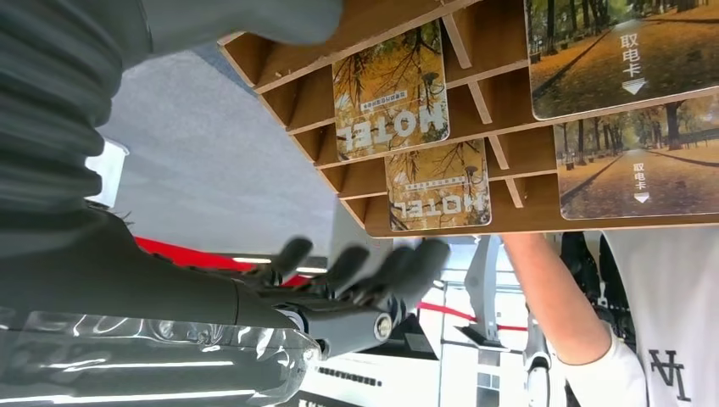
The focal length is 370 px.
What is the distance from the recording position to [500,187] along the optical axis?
0.127 m

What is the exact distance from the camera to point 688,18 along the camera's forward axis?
6.9cm
